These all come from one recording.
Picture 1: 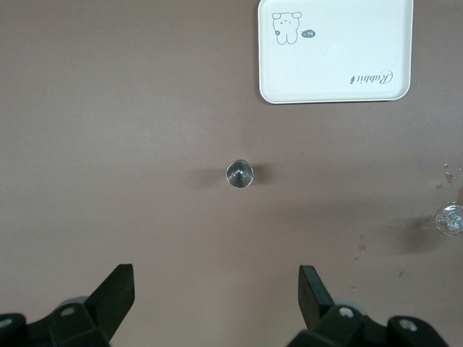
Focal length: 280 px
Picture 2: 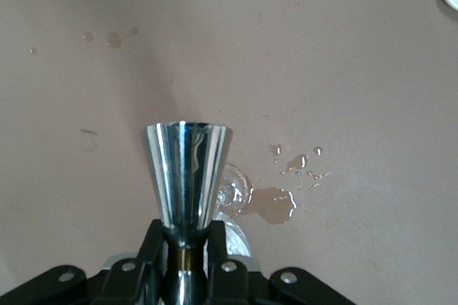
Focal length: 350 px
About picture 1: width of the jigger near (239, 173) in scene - 5.8 centimetres.
